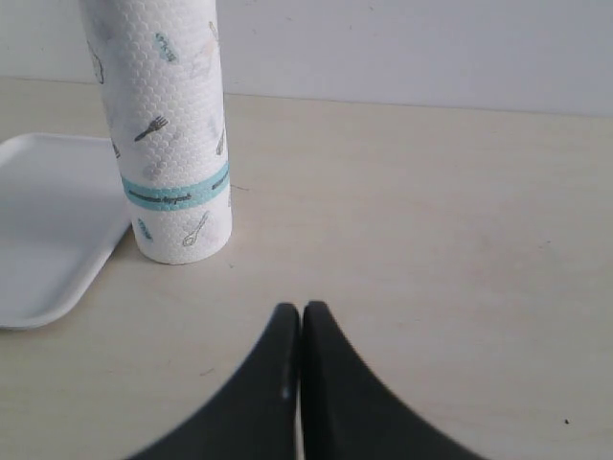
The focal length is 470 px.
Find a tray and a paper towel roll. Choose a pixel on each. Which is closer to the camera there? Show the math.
Tray: at (64, 219), depth ~ 43.1 cm
Paper towel roll: at (154, 48), depth ~ 28.0 cm
Compare the depths: 28.0 < 43.1
Answer: paper towel roll
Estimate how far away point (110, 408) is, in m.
0.282
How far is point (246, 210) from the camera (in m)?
0.450
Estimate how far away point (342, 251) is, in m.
0.402
